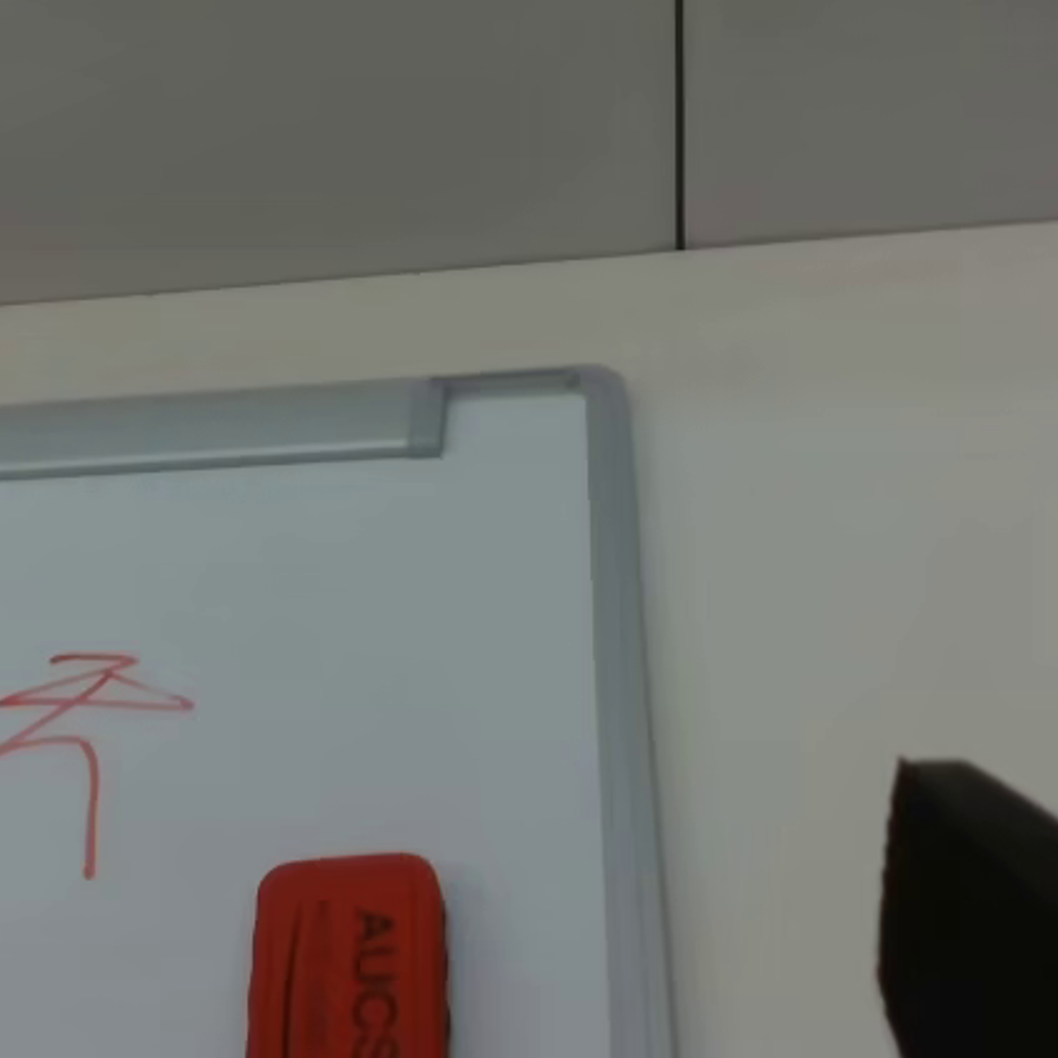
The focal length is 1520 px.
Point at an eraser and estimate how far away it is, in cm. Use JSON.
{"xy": [353, 971], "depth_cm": 44.9}
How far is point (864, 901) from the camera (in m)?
0.460
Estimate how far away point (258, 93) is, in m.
0.670
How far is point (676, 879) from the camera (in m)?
0.475
